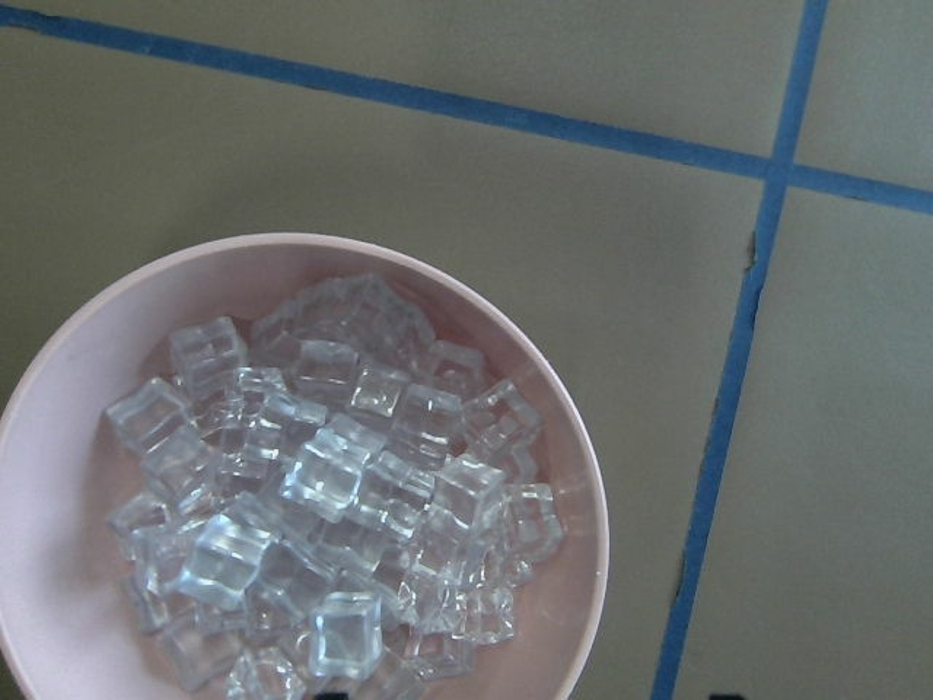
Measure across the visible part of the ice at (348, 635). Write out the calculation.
Physical size ≈ 2.5 cm
Opposite edges: (311, 635), (381, 635)
Size in the image = 381 - 311 = 70 px
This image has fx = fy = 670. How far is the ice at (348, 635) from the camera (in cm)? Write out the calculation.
Distance = focal length × physical size / size in the image = 670 × 2.5 / 70 = 23.9 cm
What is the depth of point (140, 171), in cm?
30.6
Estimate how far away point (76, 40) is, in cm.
30.3
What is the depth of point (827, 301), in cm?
31.0
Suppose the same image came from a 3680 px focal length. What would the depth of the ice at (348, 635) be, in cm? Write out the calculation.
Distance = focal length × physical size / size in the image = 3680 × 2.5 / 70 = 131.4 cm
